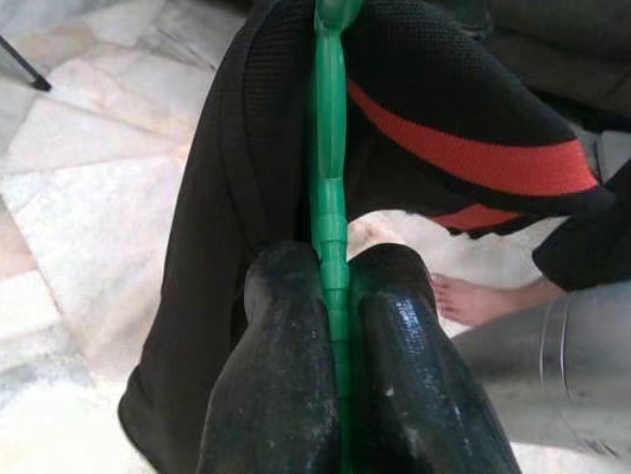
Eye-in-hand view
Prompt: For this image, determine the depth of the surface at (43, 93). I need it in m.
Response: I'd estimate 0.994 m.

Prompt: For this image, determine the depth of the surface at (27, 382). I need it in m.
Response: I'd estimate 0.673 m.

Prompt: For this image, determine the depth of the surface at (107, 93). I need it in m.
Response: I'd estimate 1.034 m.

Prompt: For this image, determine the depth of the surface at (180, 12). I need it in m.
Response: I'd estimate 1.250 m.

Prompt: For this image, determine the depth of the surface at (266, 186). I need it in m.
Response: I'd estimate 0.116 m.

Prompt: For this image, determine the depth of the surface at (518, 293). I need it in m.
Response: I'd estimate 0.899 m.

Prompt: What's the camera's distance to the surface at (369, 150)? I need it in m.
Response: I'd say 0.142 m.

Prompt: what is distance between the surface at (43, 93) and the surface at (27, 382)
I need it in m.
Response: Around 0.634 m.

